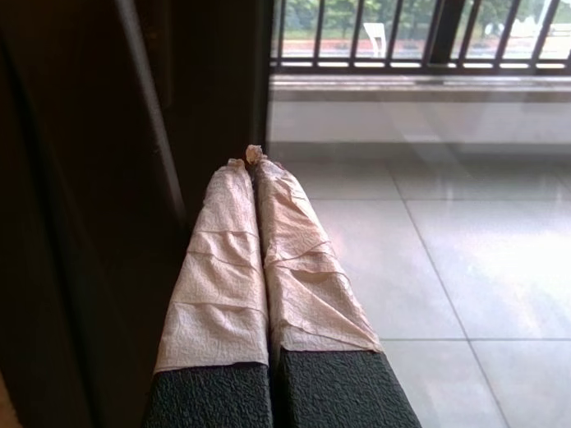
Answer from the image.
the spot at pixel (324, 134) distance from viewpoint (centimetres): 195.2
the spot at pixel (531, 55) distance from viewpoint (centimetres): 199.3
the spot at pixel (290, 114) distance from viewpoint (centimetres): 188.9
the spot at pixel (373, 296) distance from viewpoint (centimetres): 148.5
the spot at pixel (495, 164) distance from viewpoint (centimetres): 199.5
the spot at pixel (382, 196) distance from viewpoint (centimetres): 183.6
